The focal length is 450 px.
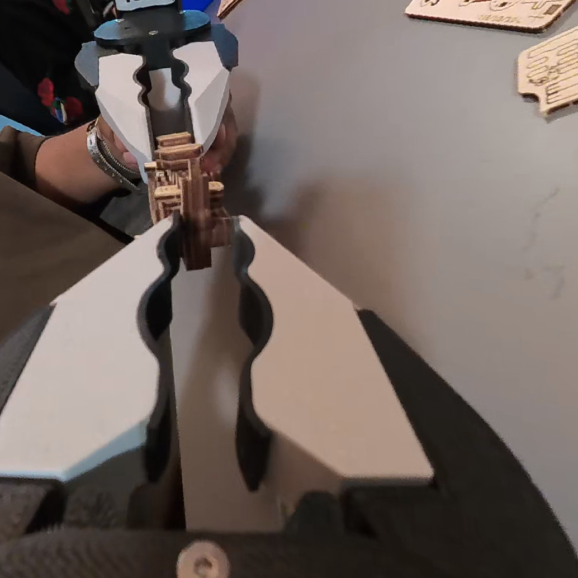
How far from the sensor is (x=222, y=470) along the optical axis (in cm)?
19.3

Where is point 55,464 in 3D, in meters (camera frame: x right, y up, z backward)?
(-0.034, -0.025, -0.061)

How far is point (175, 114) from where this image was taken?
0.862ft

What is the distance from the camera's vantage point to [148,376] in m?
0.076

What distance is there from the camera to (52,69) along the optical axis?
98.0 cm

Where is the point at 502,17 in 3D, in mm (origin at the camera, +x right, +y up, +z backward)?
(85, 114, -200)

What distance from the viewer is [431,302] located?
166 millimetres

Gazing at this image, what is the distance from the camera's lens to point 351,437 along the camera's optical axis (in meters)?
0.073

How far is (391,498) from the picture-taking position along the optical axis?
67 millimetres

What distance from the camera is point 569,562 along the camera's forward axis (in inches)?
2.53

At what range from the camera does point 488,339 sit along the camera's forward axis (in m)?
0.148

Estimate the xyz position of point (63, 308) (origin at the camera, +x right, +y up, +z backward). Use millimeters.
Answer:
(-47, -4, -87)
